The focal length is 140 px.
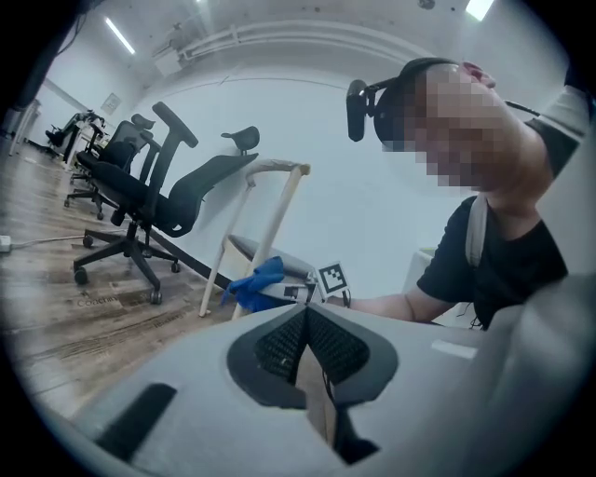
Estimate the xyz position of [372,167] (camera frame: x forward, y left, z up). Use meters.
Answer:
(0.983, -0.553, 0.550)

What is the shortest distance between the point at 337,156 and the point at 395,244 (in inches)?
31.15

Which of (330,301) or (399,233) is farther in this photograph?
(399,233)

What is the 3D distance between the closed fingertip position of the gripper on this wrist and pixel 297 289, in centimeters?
17.2

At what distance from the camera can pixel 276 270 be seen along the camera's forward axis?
307 mm

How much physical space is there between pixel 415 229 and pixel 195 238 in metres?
1.732

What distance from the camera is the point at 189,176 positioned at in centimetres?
79.0

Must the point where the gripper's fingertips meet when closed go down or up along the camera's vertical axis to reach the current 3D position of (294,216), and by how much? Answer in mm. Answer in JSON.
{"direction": "up", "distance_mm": 191}

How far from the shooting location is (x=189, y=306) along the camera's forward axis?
555 mm

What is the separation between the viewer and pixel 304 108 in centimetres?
108.7

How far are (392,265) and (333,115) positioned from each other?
1.401 metres

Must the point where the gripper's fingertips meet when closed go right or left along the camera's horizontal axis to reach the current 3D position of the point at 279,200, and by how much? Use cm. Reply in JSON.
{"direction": "left", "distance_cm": 6.2}

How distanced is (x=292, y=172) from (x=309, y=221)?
24.32 inches

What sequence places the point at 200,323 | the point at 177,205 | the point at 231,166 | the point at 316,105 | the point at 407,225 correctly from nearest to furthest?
the point at 200,323, the point at 177,205, the point at 231,166, the point at 407,225, the point at 316,105

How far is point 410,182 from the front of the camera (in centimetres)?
96.3

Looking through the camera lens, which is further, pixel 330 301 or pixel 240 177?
pixel 240 177

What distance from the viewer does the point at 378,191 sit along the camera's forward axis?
95.6cm

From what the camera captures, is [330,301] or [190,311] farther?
[190,311]

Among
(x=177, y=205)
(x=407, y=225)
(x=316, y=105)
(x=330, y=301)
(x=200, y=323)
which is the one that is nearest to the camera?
(x=330, y=301)

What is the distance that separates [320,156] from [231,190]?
74.3cm

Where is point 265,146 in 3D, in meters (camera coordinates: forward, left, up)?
(1.037, 0.308, 0.750)

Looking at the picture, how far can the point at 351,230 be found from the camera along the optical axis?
927 millimetres

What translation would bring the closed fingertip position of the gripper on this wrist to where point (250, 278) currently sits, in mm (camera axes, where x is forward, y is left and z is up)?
(156, 111, -29)

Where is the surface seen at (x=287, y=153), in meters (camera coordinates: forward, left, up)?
(1.019, 0.124, 0.663)

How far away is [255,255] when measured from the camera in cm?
31.8

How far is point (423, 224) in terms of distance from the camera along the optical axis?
3.024ft

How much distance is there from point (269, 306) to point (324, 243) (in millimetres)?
692
